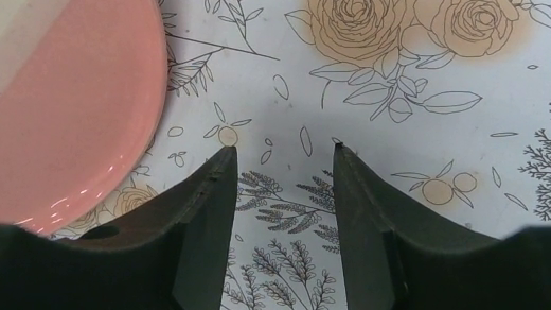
Q1. How far past the fingertips, in the pointing direction, is the pink-cream round plate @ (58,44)? (in cm)
A1. 3.6

Q2. The pink-cream round plate, left or right of the fingertips, and how much? (in cm)
A2. left: 8.6

